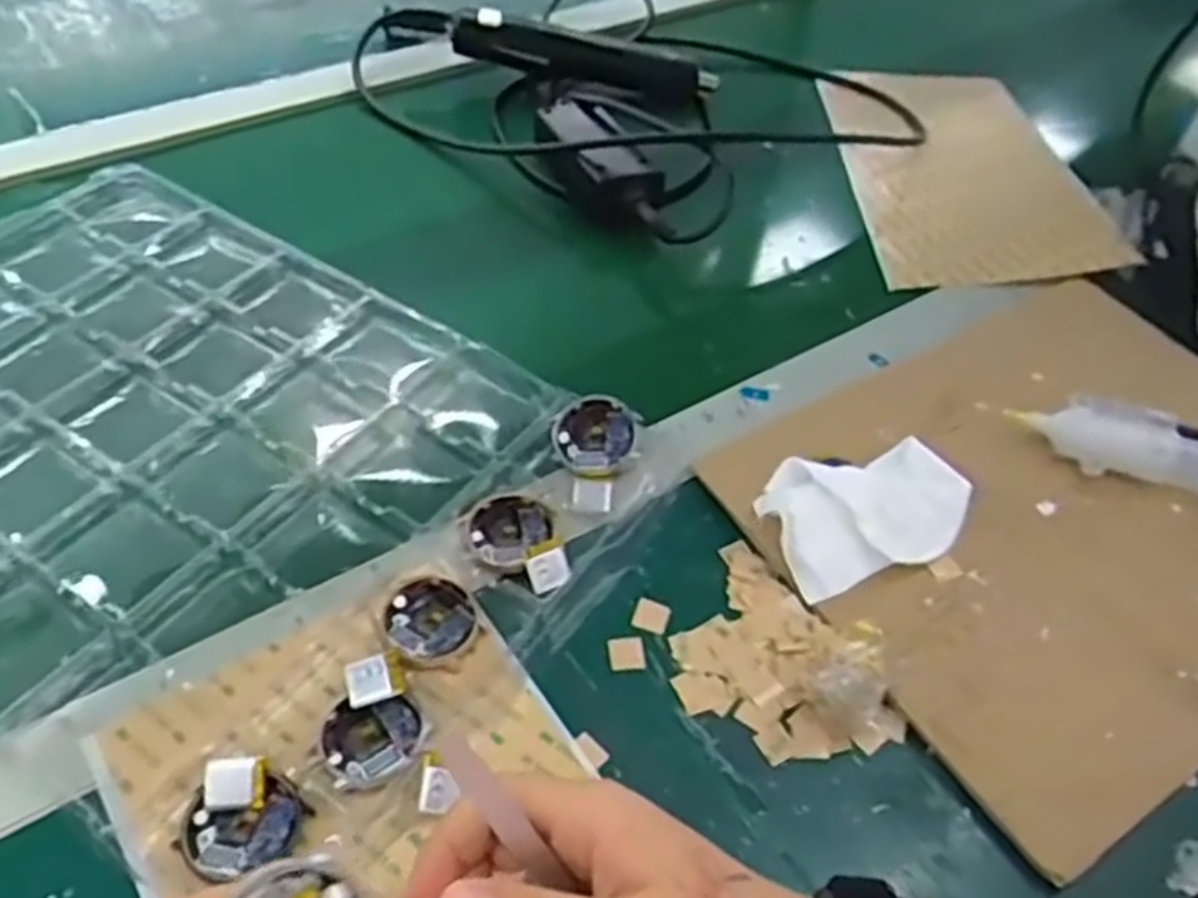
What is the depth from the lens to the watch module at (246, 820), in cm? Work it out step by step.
Opposite edges: (184, 814), (313, 814)
Real size across the line of sight ≈ 5.0 cm
Apparent size = 313 − 184 = 129 px
Focal length ≈ 970 px
Distance from the camera = focal length × real size / apparent size = 970 × 5.0 / 129 = 37.6 cm
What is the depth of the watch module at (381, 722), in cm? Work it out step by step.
Opposite edges: (343, 667), (393, 775)
Real size across the line of sight ≈ 5.0 cm
Apparent size = √((393 − 343)² + (775 − 667)²) = 119 px
Distance from the camera = focal length × real size / apparent size = 970 × 5.0 / 119 = 40.8 cm
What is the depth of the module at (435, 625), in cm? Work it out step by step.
Opposite edges: (381, 620), (478, 620)
Real size across the line of sight ≈ 4.4 cm
Apparent size = 478 − 381 = 97 px
Distance from the camera = focal length × real size / apparent size = 970 × 4.4 / 97 = 44.0 cm
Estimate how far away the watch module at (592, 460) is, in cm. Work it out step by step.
Opposite edges: (597, 393), (597, 514)
Real size across the line of sight ≈ 6.3 cm
Apparent size = 514 − 393 = 121 px
Distance from the camera = focal length × real size / apparent size = 970 × 6.3 / 121 = 50.5 cm
